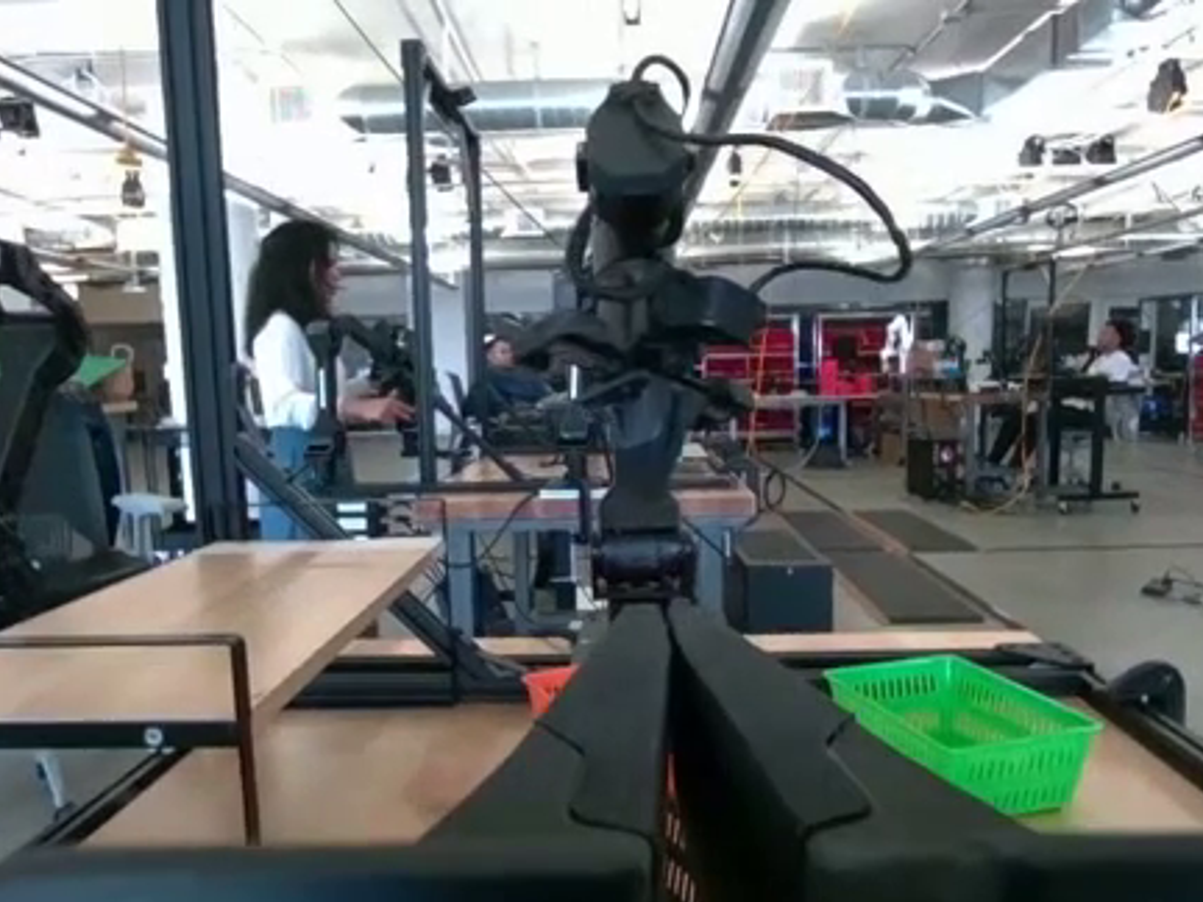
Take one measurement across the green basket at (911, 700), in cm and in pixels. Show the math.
Real size: about 16.9 cm
Edge pixels: (837, 668), (1078, 778)
Size in the image = sqrt((1078 - 837)^2 + (778 - 668)^2) = 265 px
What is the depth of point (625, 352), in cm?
55.9
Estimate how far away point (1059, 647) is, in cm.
81.7
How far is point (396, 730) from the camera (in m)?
0.720
